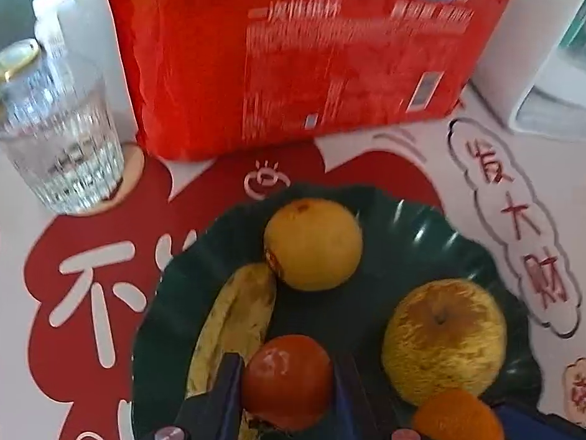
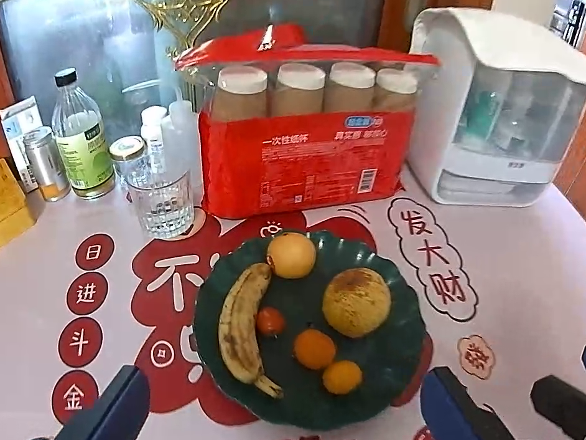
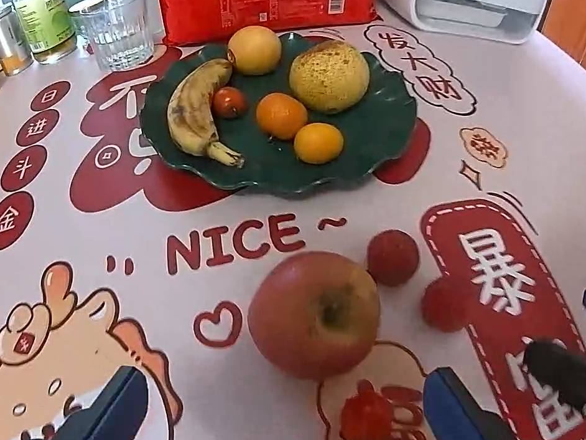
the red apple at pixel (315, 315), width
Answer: About 59 millimetres.
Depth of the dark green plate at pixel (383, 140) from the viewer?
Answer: About 277 millimetres.
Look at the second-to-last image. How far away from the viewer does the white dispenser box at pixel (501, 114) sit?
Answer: About 439 millimetres.
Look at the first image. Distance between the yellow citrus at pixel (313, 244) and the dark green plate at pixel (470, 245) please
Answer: About 112 millimetres.
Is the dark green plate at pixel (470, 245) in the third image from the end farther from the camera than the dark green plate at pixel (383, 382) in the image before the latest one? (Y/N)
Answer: N.
